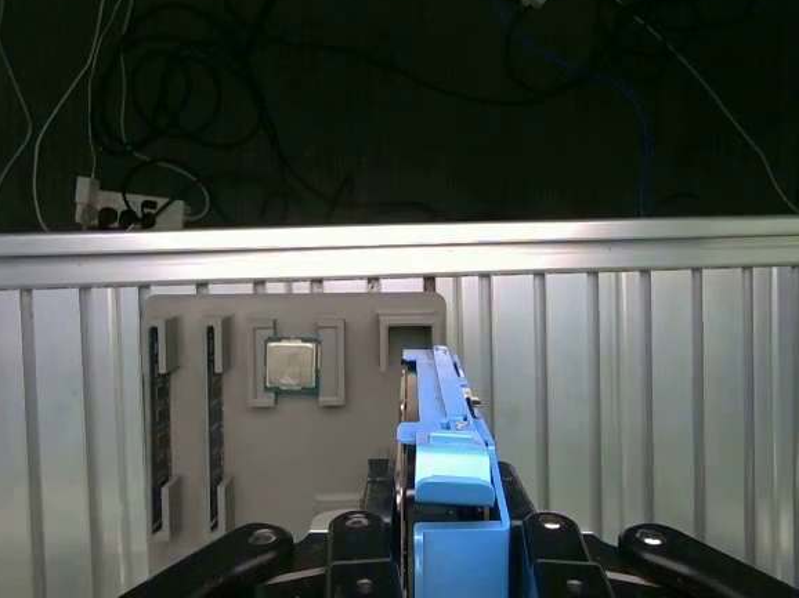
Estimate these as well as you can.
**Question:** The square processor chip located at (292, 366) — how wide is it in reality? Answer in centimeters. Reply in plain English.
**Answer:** The square processor chip located at (292, 366) has a width of 3.6 centimeters.

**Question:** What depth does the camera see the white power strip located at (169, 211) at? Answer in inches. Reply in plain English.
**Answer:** Relative to the camera, the white power strip located at (169, 211) sits at a depth of 46.9 inches.

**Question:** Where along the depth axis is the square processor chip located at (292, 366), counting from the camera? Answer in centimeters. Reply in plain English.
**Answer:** In camera coordinates, the square processor chip located at (292, 366) has a depth of 36.7 centimeters.

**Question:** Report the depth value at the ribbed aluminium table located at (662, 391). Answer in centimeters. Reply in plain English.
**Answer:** Relative to the camera, the ribbed aluminium table located at (662, 391) sits at a depth of 40.6 centimeters.

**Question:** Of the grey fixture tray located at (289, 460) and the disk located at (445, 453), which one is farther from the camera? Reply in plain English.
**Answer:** Comparing the disk located at (445, 453) with the grey fixture tray located at (289, 460), the object at greater depth is the grey fixture tray.

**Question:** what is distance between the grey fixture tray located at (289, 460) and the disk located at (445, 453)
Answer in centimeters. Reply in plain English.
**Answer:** The Euclidean distance from the grey fixture tray located at (289, 460) to the disk located at (445, 453) measures 28.6 centimeters.

